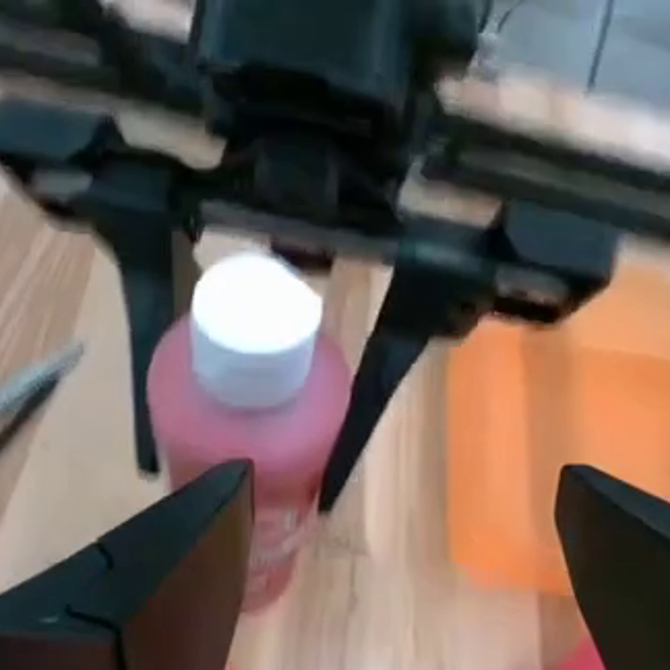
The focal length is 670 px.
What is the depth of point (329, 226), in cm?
19.3
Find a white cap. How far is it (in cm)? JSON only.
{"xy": [255, 311], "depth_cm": 13.4}
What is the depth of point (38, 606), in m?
0.061
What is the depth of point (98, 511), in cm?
31.6
